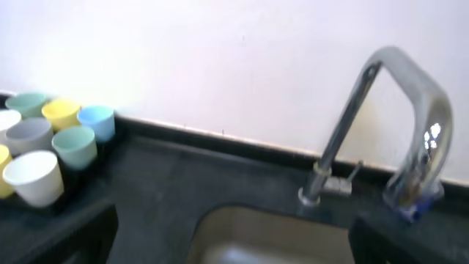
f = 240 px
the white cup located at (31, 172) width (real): 10 centimetres
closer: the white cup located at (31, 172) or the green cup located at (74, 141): The white cup
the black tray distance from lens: 47 centimetres
